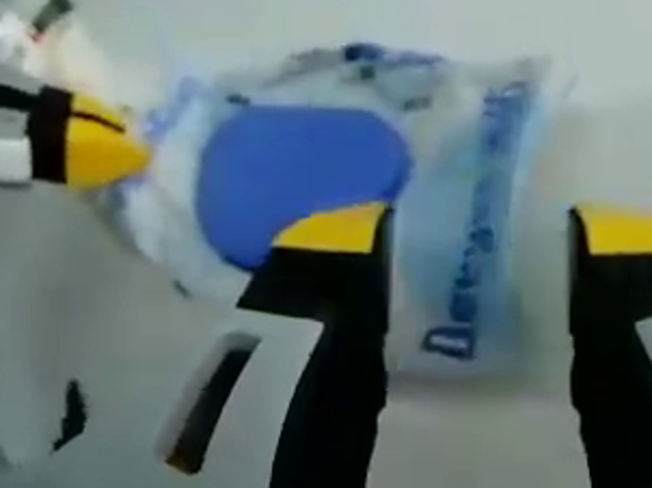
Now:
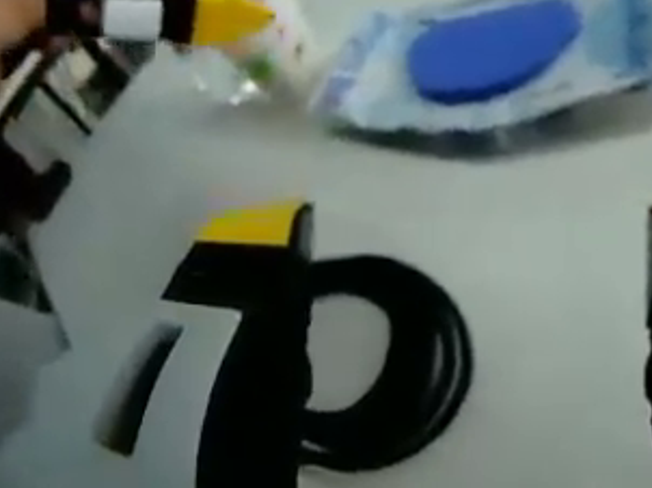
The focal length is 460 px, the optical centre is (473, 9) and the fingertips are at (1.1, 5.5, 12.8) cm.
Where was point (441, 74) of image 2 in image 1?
[224, 208]
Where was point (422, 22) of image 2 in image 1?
[231, 99]
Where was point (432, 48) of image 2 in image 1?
[224, 156]
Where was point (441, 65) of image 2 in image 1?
[227, 191]
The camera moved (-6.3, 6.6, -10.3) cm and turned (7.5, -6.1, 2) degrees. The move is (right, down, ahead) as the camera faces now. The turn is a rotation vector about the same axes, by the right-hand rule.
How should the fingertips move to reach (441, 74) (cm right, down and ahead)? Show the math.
Match in image 1: (224, 208)
Lens distortion: too large to triangulate
Depth by eye ≈ 25.4 cm
Right of the camera = (x - centre x) × depth / focal length = (441 - 473) × 25.4 / 460 = -1.8 cm
Down from the camera = (y - centre y) × depth / focal length = (74 - 9) × 25.4 / 460 = 3.6 cm
From the fingertips = (right, down, depth) - fingertips = (-1.8, 3.6, 25.4) - (1.1, 5.5, 12.8) = (-2.9, -1.9, 12.6) cm
Would closing now pinch that exact spot? no
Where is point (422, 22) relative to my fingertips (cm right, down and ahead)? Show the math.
Match in image 1: (231, 99)
Lens distortion: noticeable, but triangulation still works here
With the camera's turn undone = (231, 99) rotated by (-7.5, 6.1, -2) degrees = (287, 165)
Shift in y = 165 - 22 = 143 px
Pixels from centre = 165 - 9 = 156 px
Depth = (focal length × move down - pixels from centre × move ahead) / shift = (460 × 6.6 - 156 × (-10.3)) / 143 = (3036 - (-1606.8)) / 143 = 4642.8 / 143 = 32.5 cm
Right of the camera = (x - centre x) × depth / focal length = (422 - 473) × 32.5 / 460 = -3.6 cm
Down from the camera = (y - centre y) × depth / focal length = (22 - 9) × 32.5 / 460 = 0.9 cm
From the fingertips = (right, down, depth) - fingertips = (-3.6, 0.9, 32.5) - (1.1, 5.5, 12.8) = (-4.7, -4.6, 19.7) cm
Would closing now pinch that exact spot? no
